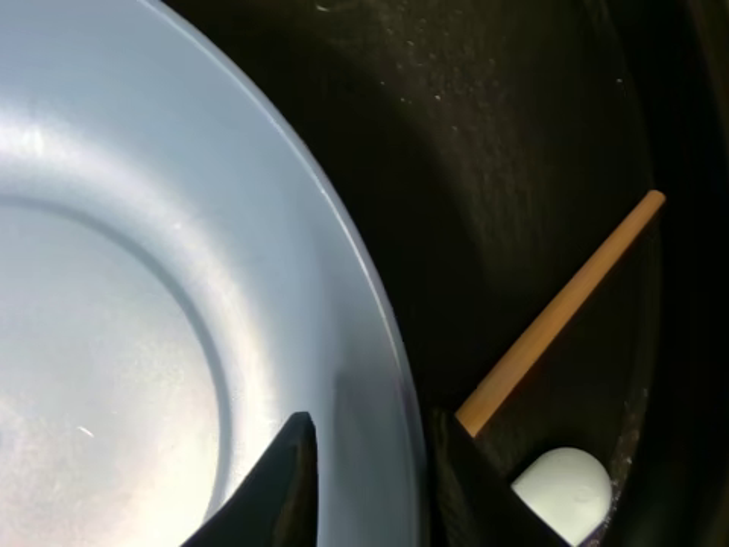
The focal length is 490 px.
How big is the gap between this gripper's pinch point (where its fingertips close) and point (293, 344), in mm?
29

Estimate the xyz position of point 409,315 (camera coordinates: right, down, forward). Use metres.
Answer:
(0.011, 0.010, 0.122)

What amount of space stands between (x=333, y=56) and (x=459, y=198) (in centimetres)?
4.7

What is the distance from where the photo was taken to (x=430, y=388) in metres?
0.122

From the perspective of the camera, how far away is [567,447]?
0.122 meters

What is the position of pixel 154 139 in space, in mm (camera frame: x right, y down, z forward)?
(-45, -29, 105)

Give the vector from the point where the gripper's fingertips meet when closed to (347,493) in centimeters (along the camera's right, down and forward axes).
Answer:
(-0.5, 1.1, 0.7)

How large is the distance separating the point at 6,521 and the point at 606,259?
0.511 feet

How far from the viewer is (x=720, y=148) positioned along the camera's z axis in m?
0.109

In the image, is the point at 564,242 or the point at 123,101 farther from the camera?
the point at 564,242

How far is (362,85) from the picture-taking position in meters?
0.122

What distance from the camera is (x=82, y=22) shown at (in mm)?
93

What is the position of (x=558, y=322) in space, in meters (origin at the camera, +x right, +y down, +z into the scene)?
(0.048, 0.012, 0.120)

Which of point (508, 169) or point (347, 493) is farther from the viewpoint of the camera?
point (508, 169)

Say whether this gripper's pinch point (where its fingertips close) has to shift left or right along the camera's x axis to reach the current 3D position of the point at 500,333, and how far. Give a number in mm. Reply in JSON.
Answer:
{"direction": "right", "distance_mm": 32}

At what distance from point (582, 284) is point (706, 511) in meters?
0.056

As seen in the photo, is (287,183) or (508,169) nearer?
(287,183)

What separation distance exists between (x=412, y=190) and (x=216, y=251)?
49mm

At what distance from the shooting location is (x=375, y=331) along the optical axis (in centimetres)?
9.3

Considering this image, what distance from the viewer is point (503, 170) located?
12.2 cm

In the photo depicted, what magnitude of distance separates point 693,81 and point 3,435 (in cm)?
17.9

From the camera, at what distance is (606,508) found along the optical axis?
0.386 feet

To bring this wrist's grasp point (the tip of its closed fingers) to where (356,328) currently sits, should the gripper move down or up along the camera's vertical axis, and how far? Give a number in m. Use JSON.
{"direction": "up", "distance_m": 0.024}

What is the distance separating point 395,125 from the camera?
12.2cm

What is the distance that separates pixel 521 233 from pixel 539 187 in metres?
0.012
